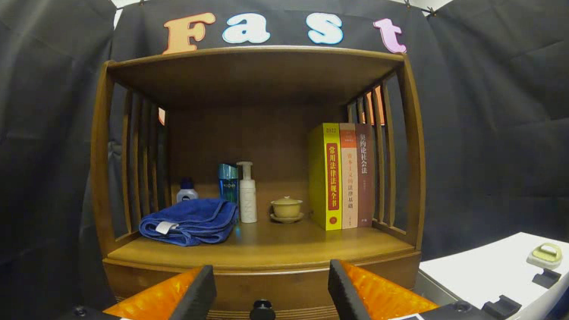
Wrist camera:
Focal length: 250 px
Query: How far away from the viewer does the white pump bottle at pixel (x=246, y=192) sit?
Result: approx. 669 mm
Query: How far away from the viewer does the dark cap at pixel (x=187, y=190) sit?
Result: approx. 663 mm
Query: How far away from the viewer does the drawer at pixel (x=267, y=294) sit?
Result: approx. 341 mm
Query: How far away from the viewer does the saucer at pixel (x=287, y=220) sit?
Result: approx. 646 mm
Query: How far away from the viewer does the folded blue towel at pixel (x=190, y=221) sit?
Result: approx. 464 mm
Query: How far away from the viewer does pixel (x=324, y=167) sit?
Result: approx. 575 mm
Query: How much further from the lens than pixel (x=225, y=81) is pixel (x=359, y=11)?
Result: approx. 665 mm
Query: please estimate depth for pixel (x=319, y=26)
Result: approx. 1166 mm
